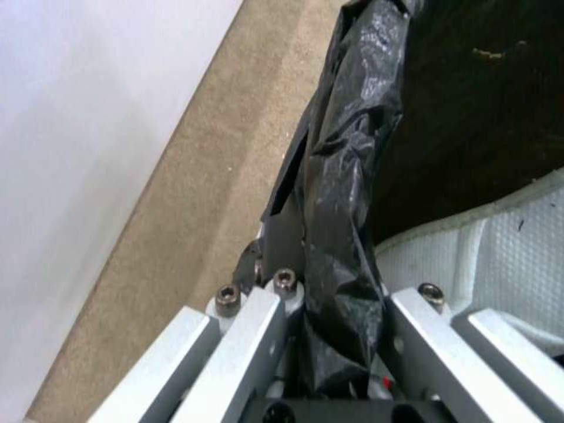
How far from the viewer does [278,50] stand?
25.98 inches

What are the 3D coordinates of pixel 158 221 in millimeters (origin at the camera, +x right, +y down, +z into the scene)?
(-209, 14, 498)

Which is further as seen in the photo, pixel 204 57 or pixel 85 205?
pixel 204 57

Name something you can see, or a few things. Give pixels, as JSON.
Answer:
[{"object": "black liner", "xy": [344, 194]}]

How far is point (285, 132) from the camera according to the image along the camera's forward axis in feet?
1.93

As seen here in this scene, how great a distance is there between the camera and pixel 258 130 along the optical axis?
0.58 m

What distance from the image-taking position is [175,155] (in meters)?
0.54

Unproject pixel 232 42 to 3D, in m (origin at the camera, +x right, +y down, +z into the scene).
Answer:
(-0.109, -0.285, 0.654)

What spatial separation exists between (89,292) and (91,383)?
0.10m

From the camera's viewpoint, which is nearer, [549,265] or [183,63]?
[549,265]

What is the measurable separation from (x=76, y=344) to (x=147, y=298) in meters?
0.10

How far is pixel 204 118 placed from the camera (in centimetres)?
57.9

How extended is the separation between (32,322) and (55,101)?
0.20 metres

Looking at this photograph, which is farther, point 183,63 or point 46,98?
point 183,63

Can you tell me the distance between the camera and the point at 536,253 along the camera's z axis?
0.18 m

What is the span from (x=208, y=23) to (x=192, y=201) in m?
0.27

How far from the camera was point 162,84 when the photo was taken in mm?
469

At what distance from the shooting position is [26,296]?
0.33 metres
